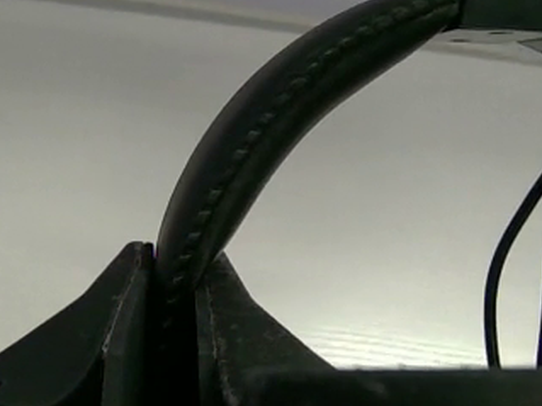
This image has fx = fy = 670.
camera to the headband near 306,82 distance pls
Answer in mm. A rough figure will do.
117 millimetres
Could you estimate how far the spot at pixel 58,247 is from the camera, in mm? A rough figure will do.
503 millimetres
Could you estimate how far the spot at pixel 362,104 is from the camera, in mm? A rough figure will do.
581 millimetres
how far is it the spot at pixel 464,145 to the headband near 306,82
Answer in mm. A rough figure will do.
480 millimetres
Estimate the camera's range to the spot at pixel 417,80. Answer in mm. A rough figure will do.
596 millimetres
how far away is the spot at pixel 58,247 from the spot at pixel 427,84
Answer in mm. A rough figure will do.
343 millimetres
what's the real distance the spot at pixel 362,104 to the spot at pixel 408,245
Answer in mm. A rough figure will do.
131 millimetres
